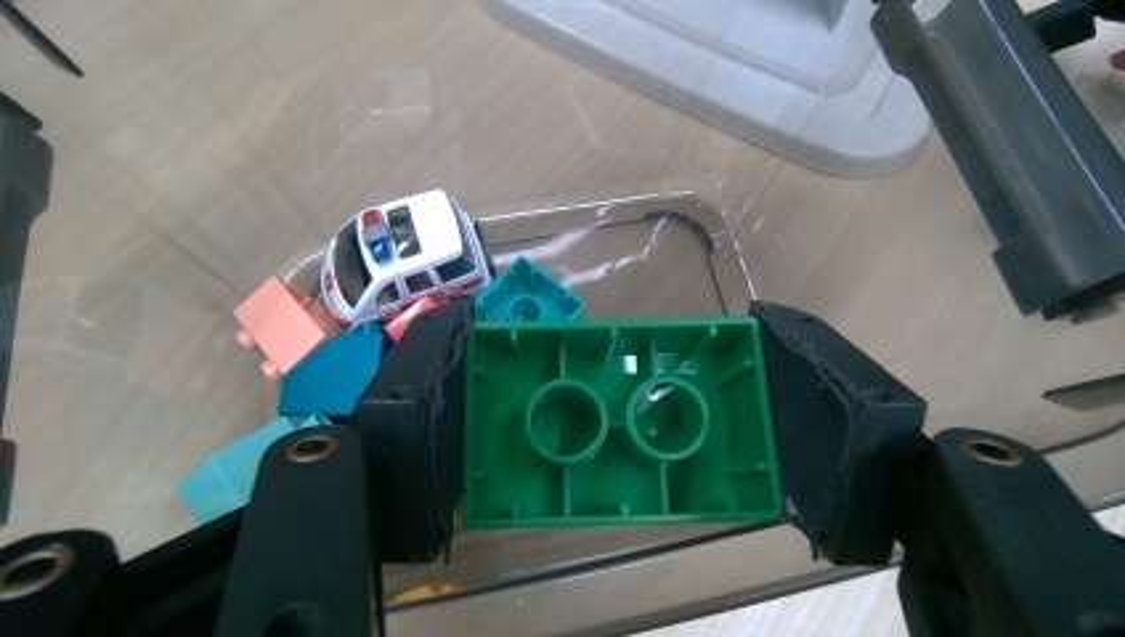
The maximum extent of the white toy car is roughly 6.3 centimetres.
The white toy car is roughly 3.7 centimetres across.
